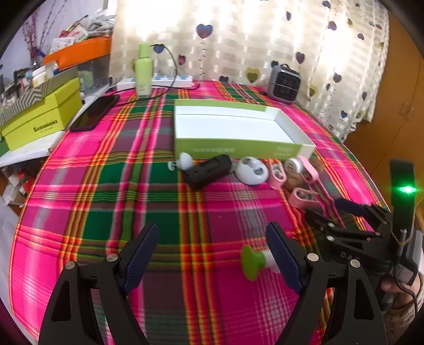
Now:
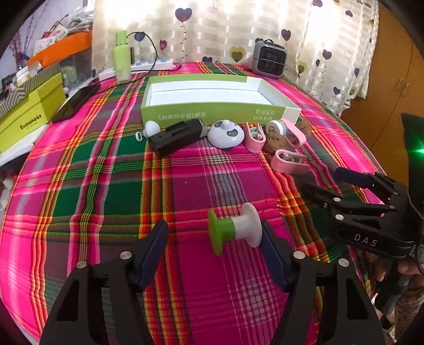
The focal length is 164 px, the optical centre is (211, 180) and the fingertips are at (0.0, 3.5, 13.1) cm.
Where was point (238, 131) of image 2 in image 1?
[263, 170]
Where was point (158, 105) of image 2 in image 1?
[192, 138]
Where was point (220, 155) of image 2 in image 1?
[247, 191]
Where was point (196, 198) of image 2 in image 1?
[229, 231]
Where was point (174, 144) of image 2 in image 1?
[208, 179]
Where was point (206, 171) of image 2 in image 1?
[236, 207]
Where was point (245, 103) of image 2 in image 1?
[269, 141]
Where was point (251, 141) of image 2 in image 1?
[273, 179]
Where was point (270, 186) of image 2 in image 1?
[288, 221]
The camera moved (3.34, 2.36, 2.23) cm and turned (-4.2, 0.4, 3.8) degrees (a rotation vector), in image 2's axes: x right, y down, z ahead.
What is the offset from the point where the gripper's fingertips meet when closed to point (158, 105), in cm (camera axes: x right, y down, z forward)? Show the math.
Same point in image 1: (192, 138)
Lens distortion: too large to triangulate
Depth by eye: about 17.0 cm
Right of the camera: about -6.2 cm
Down from the camera: about -8.7 cm
Offset = (right, down, depth) - fingertips = (-6.2, -8.7, 17.0) - (0.0, 3.5, 13.1) = (-6.2, -12.2, 3.9) cm
Would closing now pinch that exact spot? no
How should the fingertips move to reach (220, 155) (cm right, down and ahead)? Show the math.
Same point in image 1: (247, 191)
Lens distortion: small
With the camera's turn undone = (247, 191) rotated by (4.2, -0.4, -3.8) degrees = (246, 177)
Parallax in x = 246 - 220 = 26 px
Pixels from centre = 246 - 211 = 35 px
Depth = (focal length * move right - pixels from centre * move ahead) / parallax = (164 * 3.34 - 35 * 2.23) / 26 = (547.76 - 78.05) / 26 = 469.71 / 26 = 18.1 cm
Right of the camera = (x - centre x) * depth / focal length = (220 - 211) * 18.1 / 164 = 1.0 cm
Down from the camera = (y - centre y) * depth / focal length = (155 - 180) * 18.1 / 164 = -2.8 cm
Offset = (right, down, depth) - fingertips = (1.0, -2.8, 18.1) - (0.0, 3.5, 13.1) = (1.0, -6.3, 5.0) cm
Would closing now pinch that exact spot? no
